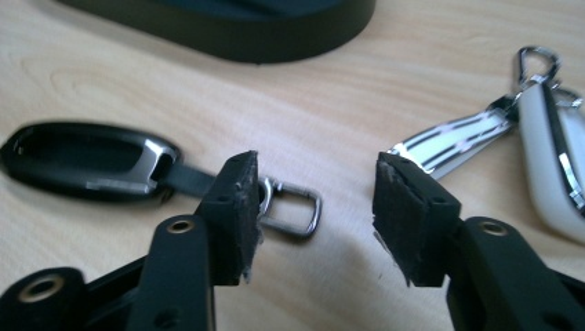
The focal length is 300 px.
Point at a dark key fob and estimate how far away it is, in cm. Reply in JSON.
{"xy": [84, 160], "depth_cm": 13.0}
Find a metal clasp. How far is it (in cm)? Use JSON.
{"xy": [273, 188], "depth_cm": 13.7}
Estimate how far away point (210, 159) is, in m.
0.149
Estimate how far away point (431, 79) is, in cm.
17.2
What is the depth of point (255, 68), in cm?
18.3
